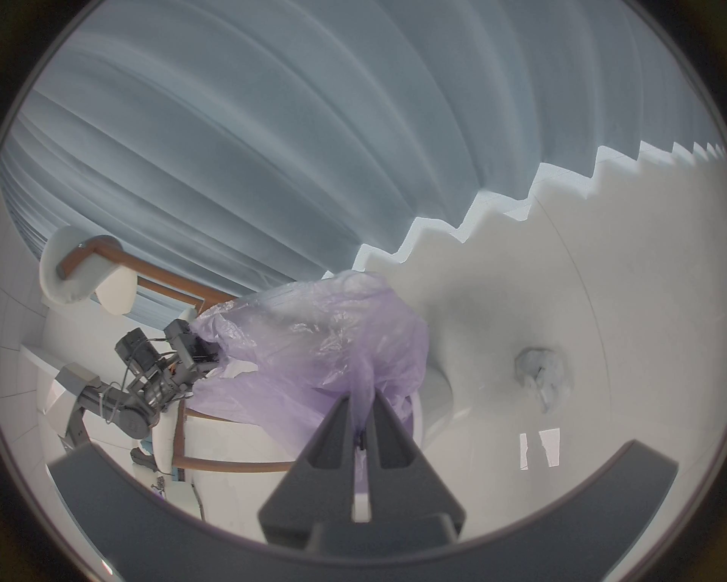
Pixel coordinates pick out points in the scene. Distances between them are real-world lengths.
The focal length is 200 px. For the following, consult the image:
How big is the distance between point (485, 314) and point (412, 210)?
0.333 m

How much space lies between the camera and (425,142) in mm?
278

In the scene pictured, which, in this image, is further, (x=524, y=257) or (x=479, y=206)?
(x=479, y=206)

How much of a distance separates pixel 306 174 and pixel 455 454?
0.640 metres

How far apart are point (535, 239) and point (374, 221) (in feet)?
1.255

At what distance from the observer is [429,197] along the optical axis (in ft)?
1.434

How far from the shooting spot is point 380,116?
0.890ft

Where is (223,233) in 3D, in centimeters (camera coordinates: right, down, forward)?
(-41.5, -17.0, 49.6)

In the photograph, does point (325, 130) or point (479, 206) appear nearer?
point (325, 130)

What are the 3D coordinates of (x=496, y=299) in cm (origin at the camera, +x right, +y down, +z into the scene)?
(27.9, 1.6, 36.3)

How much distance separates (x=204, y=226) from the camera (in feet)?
1.494

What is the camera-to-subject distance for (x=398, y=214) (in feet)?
1.633

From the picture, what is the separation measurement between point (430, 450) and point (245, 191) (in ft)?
2.319

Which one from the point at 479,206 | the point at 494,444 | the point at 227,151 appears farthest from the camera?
the point at 479,206

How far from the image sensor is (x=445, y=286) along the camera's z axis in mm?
453

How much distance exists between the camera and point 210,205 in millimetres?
432

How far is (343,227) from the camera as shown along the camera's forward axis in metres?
0.587

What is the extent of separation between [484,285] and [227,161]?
0.637 metres

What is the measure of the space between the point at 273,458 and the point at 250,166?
1002 mm

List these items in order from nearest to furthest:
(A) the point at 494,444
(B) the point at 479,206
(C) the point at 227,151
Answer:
(A) the point at 494,444 < (C) the point at 227,151 < (B) the point at 479,206

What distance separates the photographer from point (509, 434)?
25.2 centimetres

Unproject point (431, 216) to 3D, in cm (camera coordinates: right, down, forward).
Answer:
(19.3, -21.1, 51.9)

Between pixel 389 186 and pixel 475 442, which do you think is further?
pixel 389 186
